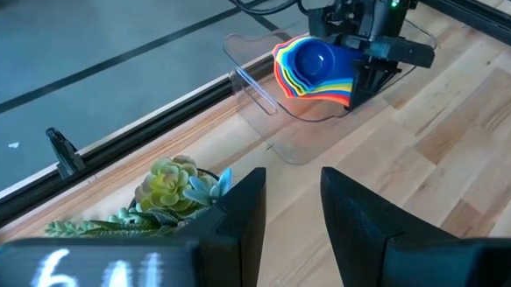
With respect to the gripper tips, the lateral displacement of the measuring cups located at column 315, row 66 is 4.4 centimeters to the right.
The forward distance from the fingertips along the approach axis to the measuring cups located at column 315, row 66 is 26.3 centimeters.
